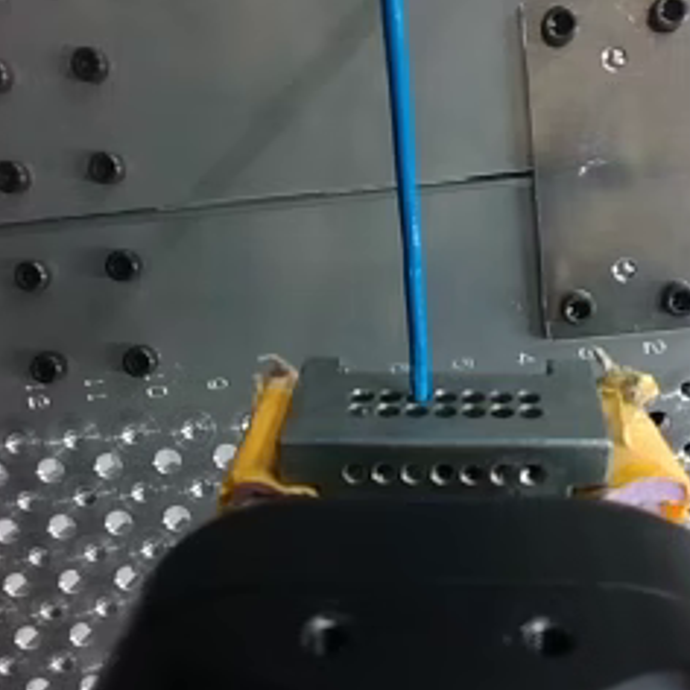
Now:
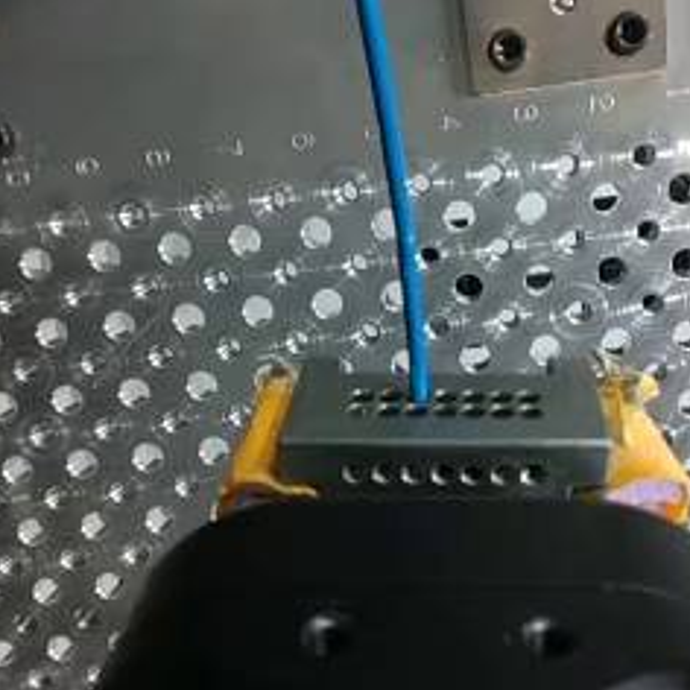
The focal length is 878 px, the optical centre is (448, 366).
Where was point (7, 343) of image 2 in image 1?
[137, 525]
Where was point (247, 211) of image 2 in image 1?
hidden
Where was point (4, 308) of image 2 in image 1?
[137, 497]
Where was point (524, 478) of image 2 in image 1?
moved
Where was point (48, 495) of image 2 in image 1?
hidden
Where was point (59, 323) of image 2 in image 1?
[184, 510]
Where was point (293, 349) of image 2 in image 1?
hidden
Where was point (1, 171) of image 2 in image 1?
[143, 385]
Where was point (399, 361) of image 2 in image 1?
hidden
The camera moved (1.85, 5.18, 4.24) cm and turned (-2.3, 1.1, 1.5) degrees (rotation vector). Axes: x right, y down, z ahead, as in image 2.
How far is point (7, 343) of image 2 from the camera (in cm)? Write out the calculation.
Same point in image 1: (137, 525)
Lens distortion: small
With the camera's turn undone = (137, 525) rotated by (2.3, -1.1, -1.5) degrees = (124, 498)
Parallax in y = 498 − 343 = 155 px
Pixels from centre = 498 − 366 = 132 px
Depth = (focal length × move down − pixels from centre × move ahead) ÷ parallax = (878 × 5.18 − 132 × 4.24) ÷ 155 = (4548.04 − 559.68) ÷ 155 = 3988.36 ÷ 155 = 25.7 cm
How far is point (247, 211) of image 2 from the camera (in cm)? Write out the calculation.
Same point in image 1: hidden, so can't triangulate
Depth ≈ 24.5 cm
